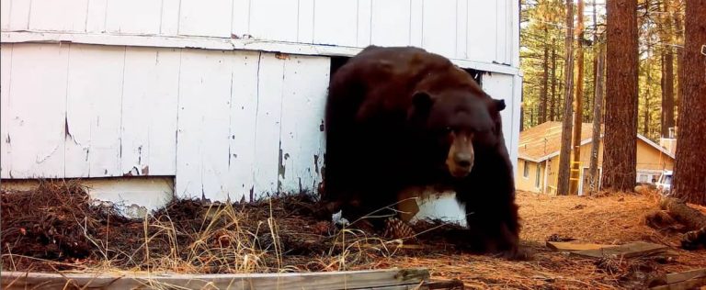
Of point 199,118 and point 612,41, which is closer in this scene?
point 199,118

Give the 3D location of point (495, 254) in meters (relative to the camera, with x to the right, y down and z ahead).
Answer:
(0.88, 0.68, 4.29)

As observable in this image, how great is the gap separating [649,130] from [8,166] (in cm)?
4265

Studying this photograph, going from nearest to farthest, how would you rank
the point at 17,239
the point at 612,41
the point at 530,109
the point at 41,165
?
the point at 17,239 < the point at 41,165 < the point at 612,41 < the point at 530,109

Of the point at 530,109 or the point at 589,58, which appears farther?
the point at 530,109

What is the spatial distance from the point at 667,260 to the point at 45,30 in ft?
13.6

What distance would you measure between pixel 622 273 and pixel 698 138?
5.21 m

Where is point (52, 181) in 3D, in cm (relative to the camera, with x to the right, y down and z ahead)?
(-174, 21, 404)

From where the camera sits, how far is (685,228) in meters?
6.27

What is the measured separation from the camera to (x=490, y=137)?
4105mm

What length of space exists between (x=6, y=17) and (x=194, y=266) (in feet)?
6.94

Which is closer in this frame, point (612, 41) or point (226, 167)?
point (226, 167)

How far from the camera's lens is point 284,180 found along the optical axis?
488 centimetres

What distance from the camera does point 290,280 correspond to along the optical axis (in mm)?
2758

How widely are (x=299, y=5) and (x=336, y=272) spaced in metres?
2.48

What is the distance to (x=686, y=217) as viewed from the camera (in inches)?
250

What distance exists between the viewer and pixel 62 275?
2.62 m

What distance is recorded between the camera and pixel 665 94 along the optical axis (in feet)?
96.8

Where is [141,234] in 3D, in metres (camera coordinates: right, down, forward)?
(-1.11, 0.47, 3.66)

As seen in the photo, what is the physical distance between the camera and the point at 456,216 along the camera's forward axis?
19.1 feet

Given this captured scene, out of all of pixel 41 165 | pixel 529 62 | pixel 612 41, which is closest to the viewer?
pixel 41 165

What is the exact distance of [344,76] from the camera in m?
4.90

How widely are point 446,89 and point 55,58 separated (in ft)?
7.68
